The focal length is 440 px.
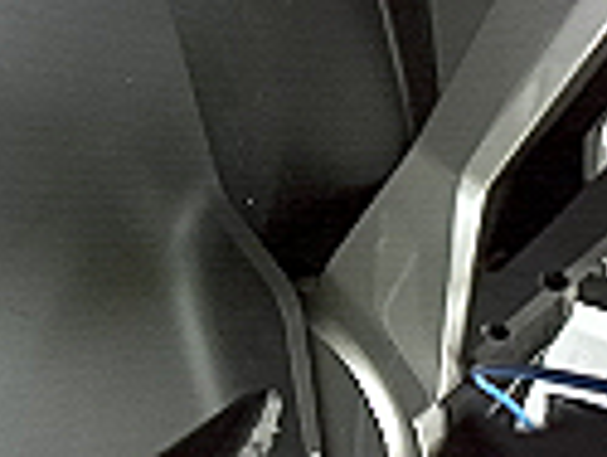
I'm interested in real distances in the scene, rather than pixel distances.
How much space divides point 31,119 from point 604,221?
206mm

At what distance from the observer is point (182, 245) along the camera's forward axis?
0.21 m

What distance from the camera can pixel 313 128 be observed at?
293mm

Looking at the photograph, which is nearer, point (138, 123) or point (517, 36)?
point (517, 36)

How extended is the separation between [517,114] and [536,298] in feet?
0.21

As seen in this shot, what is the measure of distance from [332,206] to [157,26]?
15.7cm

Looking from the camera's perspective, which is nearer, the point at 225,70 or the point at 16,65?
the point at 16,65

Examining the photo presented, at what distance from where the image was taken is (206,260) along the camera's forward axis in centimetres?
21.3

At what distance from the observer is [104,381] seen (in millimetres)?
196

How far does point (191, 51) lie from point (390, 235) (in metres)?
0.15

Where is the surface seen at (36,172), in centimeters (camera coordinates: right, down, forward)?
(-10.4, -2.2, 17.6)

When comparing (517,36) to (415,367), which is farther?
(415,367)

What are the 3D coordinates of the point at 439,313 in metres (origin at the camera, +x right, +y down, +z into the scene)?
(0.054, 0.033, 0.168)

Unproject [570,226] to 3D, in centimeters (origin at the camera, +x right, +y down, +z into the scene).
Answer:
(8.7, -0.1, 13.7)

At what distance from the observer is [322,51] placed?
0.29m

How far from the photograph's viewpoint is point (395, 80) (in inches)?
13.33

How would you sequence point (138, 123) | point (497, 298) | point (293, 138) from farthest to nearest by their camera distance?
point (293, 138), point (138, 123), point (497, 298)

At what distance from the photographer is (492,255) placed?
16.5cm

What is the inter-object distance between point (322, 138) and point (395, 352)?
6.42 inches

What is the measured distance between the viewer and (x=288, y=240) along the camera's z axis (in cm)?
28.6

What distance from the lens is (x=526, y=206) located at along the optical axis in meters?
0.18

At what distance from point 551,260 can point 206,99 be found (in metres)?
0.19

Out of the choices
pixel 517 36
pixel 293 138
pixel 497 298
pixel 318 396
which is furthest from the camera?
pixel 293 138
